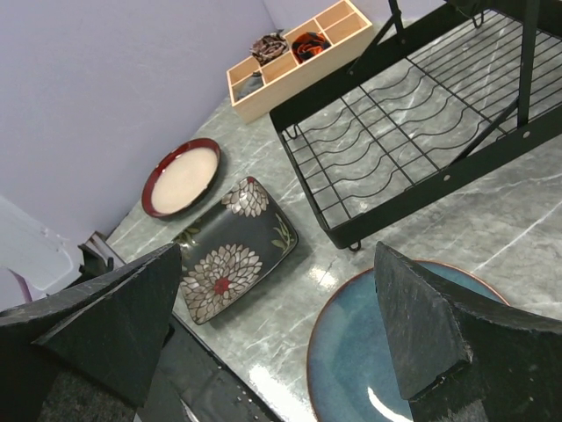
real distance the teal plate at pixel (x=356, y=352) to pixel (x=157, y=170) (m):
0.587
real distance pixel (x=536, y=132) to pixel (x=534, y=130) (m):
0.005
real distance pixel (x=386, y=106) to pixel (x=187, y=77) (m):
0.499
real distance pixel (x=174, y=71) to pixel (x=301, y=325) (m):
0.653
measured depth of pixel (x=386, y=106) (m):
0.568
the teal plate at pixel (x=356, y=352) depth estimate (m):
0.374
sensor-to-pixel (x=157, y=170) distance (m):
0.766
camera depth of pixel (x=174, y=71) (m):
0.796
